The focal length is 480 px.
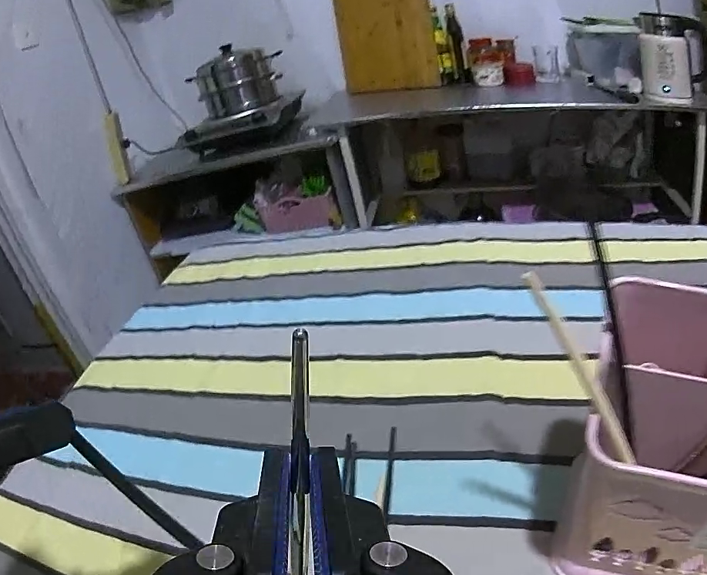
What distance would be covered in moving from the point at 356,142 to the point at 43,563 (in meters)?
1.257

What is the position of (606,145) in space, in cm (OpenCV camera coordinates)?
(82.0, -47.1, 132.6)

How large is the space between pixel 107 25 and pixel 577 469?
5.660 feet

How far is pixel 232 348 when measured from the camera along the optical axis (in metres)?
0.469

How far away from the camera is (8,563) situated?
266 millimetres

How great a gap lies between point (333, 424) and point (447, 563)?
147mm

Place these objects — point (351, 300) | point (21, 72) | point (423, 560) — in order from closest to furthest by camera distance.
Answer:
point (423, 560) → point (351, 300) → point (21, 72)

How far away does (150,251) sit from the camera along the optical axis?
150.0 centimetres

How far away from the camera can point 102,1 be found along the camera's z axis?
1.248 meters

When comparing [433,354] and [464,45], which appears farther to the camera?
[464,45]

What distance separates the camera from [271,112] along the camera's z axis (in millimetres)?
1259

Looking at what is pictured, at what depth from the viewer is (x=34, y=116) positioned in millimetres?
1043

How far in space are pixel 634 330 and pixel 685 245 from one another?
36.3cm

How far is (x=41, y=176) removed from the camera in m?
1.087

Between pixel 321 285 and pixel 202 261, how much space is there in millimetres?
223

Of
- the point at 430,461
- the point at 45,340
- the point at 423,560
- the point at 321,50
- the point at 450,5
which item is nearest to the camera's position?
the point at 423,560

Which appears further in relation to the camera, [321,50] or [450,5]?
[321,50]

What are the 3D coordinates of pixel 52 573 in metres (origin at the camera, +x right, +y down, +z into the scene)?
(-0.228, 0.217, 0.261)

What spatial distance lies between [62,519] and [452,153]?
146.1 cm

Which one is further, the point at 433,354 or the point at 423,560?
the point at 433,354

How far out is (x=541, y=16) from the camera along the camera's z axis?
1.281 metres

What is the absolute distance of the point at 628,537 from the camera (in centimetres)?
18.1

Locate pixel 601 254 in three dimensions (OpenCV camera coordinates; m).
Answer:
(0.102, -0.016, 0.177)
